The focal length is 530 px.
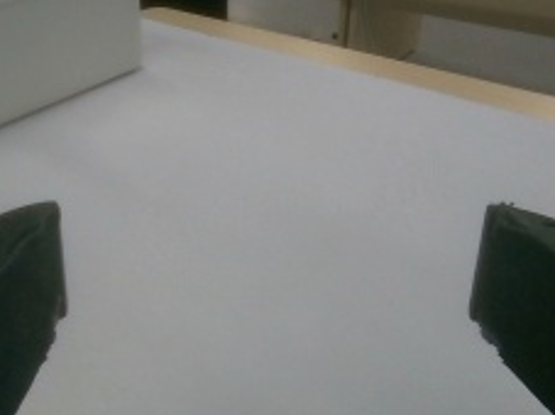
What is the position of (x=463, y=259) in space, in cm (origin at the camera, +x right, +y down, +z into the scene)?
(9.6, 2.7, 29.0)

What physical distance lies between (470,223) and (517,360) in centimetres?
23.3

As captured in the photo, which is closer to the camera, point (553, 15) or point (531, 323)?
point (531, 323)

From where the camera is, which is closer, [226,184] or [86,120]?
[226,184]

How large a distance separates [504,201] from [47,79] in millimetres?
342

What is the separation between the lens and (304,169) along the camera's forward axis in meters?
0.36

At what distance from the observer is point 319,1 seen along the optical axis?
1.84m

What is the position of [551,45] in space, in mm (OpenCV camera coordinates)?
(937, -563, 1923)

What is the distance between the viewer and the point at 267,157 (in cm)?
36.7

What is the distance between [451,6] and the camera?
5.558 ft

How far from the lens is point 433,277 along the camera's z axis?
0.28 m

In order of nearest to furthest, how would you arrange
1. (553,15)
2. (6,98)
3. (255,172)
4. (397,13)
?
(255,172), (6,98), (553,15), (397,13)

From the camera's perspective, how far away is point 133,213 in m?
0.31

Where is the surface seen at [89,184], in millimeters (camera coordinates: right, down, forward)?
(-123, -15, 337)

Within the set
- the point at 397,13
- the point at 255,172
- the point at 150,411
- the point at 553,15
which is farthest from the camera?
the point at 397,13

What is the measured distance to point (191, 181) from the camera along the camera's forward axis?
1.120 feet

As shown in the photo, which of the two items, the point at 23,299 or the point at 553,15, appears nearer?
the point at 23,299

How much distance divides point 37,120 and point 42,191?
105mm

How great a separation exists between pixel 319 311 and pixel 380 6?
5.675 ft

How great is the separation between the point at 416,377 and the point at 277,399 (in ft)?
0.20

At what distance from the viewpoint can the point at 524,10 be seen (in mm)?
1609

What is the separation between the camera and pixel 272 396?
220 mm

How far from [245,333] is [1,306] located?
0.18 metres
